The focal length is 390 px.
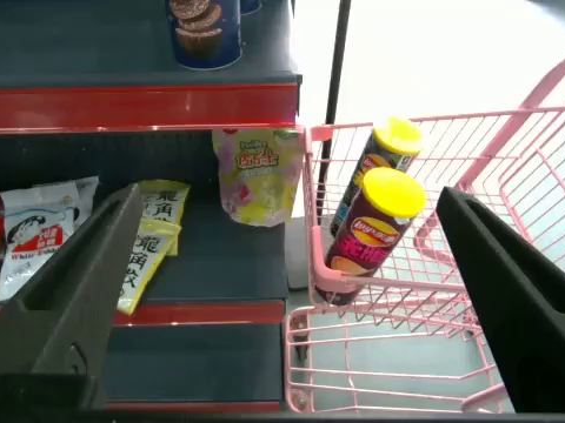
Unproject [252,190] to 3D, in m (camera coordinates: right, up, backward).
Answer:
(-0.057, 0.039, -0.738)

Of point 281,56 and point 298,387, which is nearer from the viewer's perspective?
point 281,56

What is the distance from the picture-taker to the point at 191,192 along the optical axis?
32.57 inches

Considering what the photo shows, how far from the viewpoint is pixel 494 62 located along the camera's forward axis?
2467mm

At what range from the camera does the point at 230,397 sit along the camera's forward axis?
0.946 metres

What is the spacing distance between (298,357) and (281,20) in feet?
3.101

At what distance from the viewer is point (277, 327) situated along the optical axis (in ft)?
3.470

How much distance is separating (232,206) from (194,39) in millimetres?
459

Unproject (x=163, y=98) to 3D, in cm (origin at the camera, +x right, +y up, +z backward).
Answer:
(-10.8, 10.3, -34.6)

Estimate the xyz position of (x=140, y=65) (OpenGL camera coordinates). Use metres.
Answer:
(-0.132, 0.137, -0.354)

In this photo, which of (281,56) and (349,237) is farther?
(349,237)

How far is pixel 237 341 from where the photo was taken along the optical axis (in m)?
1.030

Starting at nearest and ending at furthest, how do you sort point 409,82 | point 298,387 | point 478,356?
point 298,387 → point 478,356 → point 409,82

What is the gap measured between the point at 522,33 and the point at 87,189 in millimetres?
3056

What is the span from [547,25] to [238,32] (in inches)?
130.91

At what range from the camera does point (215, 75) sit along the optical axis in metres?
0.345

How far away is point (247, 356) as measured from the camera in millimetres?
1006

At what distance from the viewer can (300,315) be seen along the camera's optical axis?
1.089 m

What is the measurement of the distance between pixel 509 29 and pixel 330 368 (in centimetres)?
274.6

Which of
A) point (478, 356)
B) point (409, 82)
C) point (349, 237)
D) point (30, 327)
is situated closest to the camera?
point (30, 327)

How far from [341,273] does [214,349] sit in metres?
0.675

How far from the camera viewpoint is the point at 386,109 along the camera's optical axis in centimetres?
208.0

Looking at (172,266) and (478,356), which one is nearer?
(172,266)
